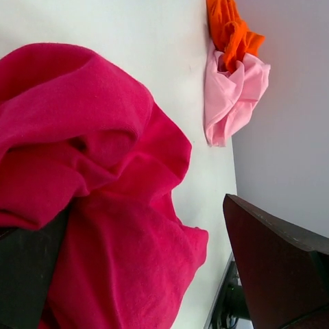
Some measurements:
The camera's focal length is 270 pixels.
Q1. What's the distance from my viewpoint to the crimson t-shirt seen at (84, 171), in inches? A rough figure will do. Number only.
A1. 4

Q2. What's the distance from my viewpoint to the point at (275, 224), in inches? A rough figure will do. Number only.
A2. 4

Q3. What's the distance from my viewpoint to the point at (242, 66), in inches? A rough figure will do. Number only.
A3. 21

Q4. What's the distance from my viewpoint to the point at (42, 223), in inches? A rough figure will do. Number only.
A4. 4

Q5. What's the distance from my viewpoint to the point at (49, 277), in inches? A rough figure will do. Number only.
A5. 5

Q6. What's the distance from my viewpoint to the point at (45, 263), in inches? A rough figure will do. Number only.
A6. 4

